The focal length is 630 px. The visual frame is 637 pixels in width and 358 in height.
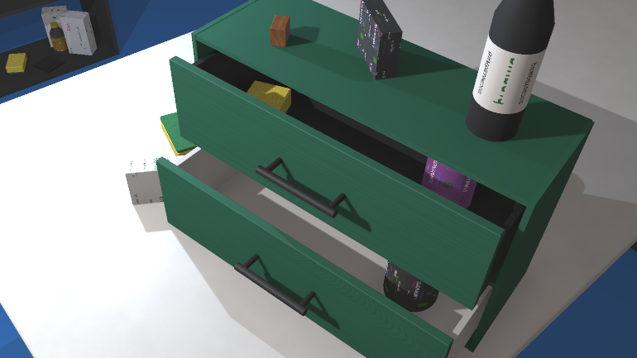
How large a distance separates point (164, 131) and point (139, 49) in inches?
71.08

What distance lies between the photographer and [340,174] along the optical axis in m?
0.718

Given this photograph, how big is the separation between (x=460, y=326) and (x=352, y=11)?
36.45 inches

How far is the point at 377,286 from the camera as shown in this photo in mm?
897

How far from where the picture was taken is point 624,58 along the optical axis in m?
1.369

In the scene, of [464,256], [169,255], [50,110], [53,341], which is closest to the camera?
[464,256]

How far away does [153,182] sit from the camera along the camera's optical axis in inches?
38.44

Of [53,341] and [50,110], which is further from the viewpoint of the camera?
[50,110]

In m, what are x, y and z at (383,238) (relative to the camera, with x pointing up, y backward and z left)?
(-0.070, -0.734, -0.076)

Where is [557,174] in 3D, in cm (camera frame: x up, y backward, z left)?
(0.5, -66.7, -25.5)

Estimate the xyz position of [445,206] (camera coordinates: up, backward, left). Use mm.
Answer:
(-28, -641, -130)

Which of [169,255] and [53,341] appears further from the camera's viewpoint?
[169,255]

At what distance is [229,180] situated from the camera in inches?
40.81

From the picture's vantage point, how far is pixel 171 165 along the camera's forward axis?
34.25 inches

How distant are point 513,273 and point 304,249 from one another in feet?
0.866

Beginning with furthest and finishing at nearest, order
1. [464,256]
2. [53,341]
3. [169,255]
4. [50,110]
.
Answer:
[50,110] > [169,255] > [53,341] > [464,256]

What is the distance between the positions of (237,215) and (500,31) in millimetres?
399

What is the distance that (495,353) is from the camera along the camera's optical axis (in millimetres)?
839

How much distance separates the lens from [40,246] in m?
0.936

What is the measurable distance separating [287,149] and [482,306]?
31.8 centimetres

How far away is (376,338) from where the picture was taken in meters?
0.772

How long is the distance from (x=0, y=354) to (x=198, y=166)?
1.141 m
